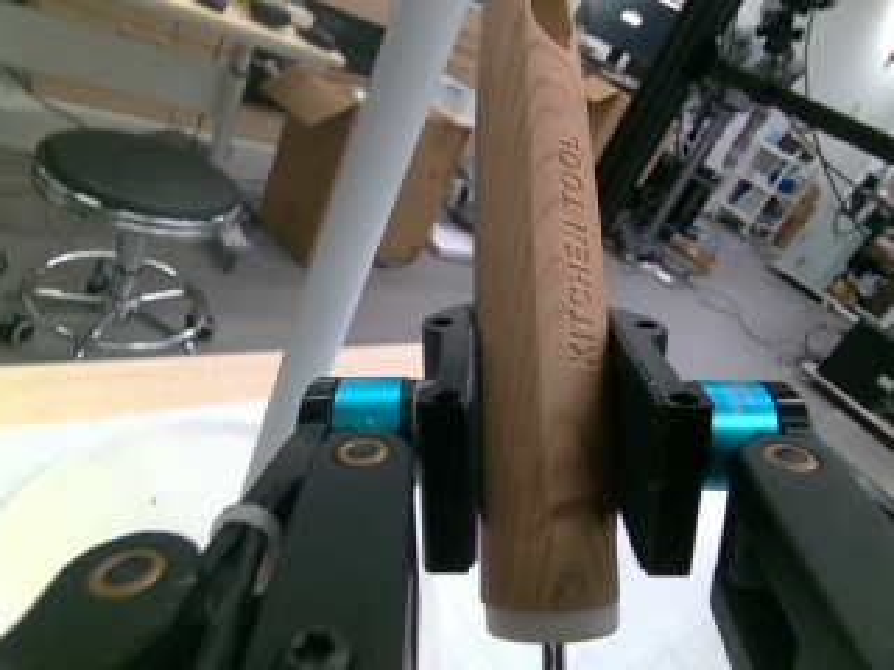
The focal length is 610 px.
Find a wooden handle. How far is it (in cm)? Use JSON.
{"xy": [548, 509], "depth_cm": 8.4}
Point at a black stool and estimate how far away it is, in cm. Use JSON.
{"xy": [141, 188], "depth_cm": 99.0}
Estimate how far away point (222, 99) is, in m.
1.787
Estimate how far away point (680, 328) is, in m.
3.037
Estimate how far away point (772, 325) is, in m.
3.845
